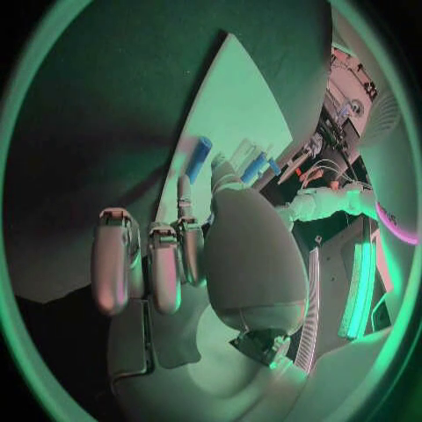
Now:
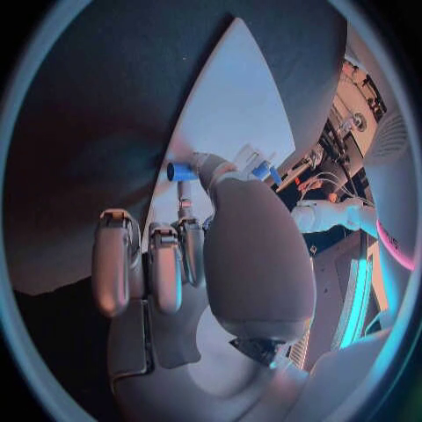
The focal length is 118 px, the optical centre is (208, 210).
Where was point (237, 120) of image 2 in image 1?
[234, 120]
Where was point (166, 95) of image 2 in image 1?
[172, 106]
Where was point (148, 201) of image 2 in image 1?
[157, 200]
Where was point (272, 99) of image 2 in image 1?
[264, 98]
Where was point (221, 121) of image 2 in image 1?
[220, 123]
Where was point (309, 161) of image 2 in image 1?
[308, 151]
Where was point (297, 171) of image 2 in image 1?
[297, 162]
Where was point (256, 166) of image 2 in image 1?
[254, 158]
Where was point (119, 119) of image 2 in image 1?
[132, 130]
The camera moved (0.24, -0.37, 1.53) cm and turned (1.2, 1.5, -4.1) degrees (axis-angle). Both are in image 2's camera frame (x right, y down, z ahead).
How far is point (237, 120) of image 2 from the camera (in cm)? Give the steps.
In image 1: (234, 120)
Lens distortion: too large to triangulate
Estimated depth ≈ 10.6 cm
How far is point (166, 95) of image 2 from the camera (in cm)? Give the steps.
In image 1: (172, 106)
Lens distortion: too large to triangulate
Estimated depth ≈ 6.0 cm
